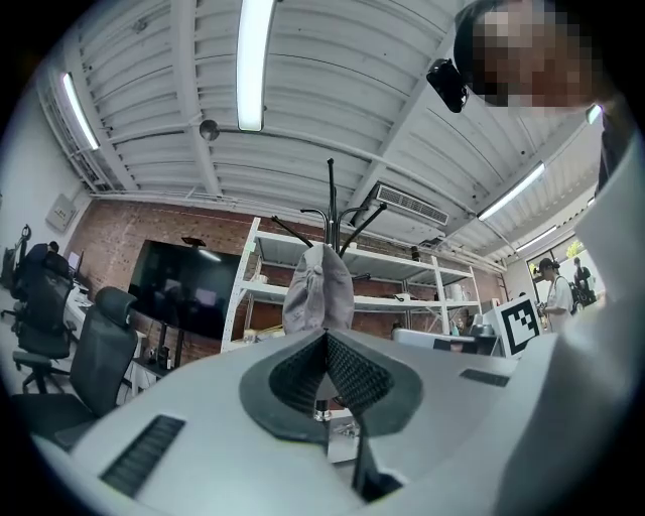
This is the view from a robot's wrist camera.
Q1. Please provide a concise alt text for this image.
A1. A fisheye view from a gripper in a workspace with shelving and a large screen.

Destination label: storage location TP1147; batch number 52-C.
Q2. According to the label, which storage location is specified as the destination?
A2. The specified storage location is TP1147.

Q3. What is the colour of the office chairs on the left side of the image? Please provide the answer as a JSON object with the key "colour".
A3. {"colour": "black"}

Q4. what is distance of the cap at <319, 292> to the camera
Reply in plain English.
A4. The cap at <319, 292> is at a depth of 23.9 cm.

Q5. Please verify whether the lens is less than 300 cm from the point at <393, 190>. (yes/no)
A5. yes

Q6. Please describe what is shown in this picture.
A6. The picture shows a wide-angle view of an indoor workspace with office chairs, a large screen, shelving against a brick wall, long ceiling lights and people on the right, with a gripper in the foreground.

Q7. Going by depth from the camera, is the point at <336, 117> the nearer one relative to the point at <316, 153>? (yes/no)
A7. yes

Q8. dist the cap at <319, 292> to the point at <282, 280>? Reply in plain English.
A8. The vector from the cap at <319, 292> to the point at <282, 280> has a length of 152.4 cm.

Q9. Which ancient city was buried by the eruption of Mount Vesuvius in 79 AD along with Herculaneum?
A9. The Roman city of Pompeii was buried by that eruption.

